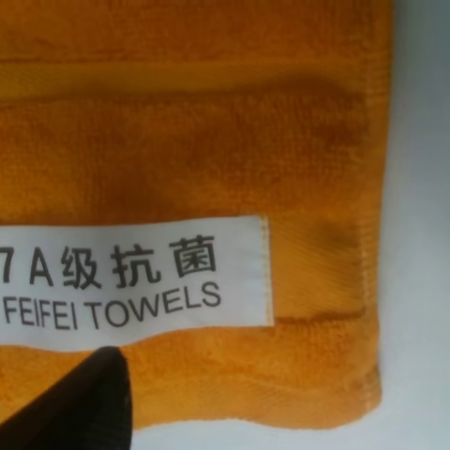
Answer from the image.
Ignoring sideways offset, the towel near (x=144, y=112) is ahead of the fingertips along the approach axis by 1.2 in.
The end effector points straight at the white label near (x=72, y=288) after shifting 2.2 in left and 0.4 in up.
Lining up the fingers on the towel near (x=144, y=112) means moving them 1.5 in left and 1.9 in up.
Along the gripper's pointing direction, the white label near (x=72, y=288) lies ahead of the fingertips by 0.7 in.
